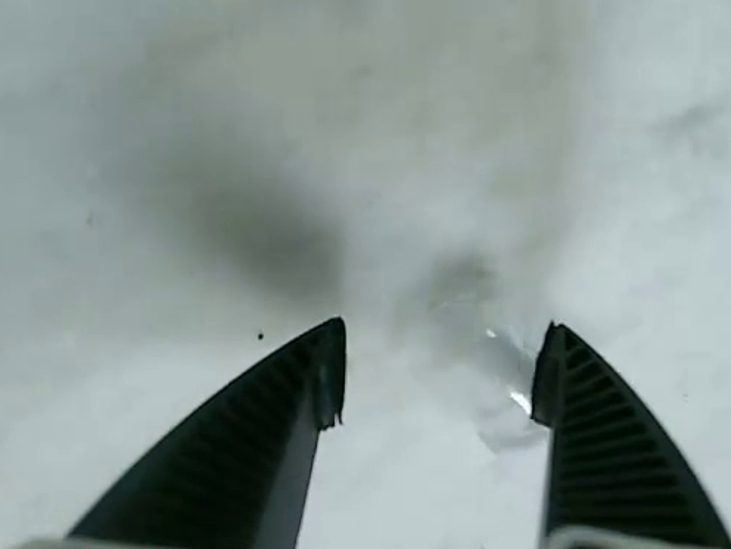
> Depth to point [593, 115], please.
5.1 inches
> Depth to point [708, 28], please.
4.9 inches
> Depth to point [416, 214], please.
5.2 inches
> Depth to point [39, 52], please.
4.1 inches
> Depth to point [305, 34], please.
4.4 inches
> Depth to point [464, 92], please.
4.8 inches
